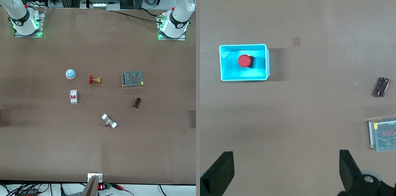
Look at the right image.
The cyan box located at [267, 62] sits 42.3 cm from the gripper's fingertips.
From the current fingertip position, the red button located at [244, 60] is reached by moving 15.1 cm to the left, 10.9 cm up and 37.6 cm forward.
